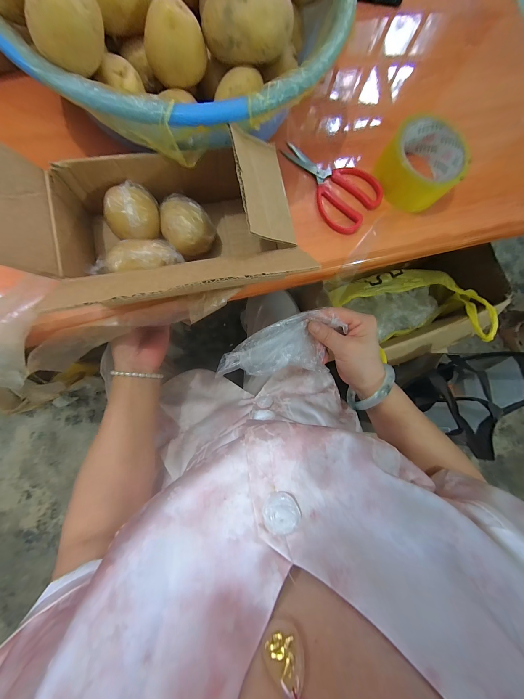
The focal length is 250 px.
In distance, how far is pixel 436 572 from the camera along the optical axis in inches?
6.30

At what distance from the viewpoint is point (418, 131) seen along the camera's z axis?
1.071 ft

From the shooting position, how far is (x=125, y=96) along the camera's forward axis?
0.192 metres

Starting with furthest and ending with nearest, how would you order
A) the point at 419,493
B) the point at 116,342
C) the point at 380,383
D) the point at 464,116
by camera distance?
the point at 464,116 > the point at 116,342 > the point at 380,383 > the point at 419,493

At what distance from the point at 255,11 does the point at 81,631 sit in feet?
1.460

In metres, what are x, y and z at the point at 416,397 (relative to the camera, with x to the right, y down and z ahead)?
(0.320, 0.100, 0.525)

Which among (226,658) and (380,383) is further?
(380,383)

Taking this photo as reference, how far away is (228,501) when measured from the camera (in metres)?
0.208

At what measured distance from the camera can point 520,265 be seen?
1169 mm

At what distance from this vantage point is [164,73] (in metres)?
0.233

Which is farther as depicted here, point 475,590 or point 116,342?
point 116,342

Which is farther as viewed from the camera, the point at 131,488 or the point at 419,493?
the point at 131,488

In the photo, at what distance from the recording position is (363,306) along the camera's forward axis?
57.3cm

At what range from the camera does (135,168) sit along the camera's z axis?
9.83 inches

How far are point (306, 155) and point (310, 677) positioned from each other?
0.472 meters

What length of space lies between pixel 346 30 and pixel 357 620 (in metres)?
0.468

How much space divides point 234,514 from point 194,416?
253 millimetres

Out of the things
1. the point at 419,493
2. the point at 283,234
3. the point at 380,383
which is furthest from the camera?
the point at 380,383

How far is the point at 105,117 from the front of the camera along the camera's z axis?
20.1 cm

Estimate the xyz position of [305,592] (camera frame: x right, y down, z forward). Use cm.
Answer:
(2.9, 16.1, 16.8)

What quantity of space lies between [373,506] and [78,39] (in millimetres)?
413

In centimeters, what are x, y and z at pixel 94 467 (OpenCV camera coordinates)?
(-19.1, 13.5, 29.0)

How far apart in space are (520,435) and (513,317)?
0.481 m
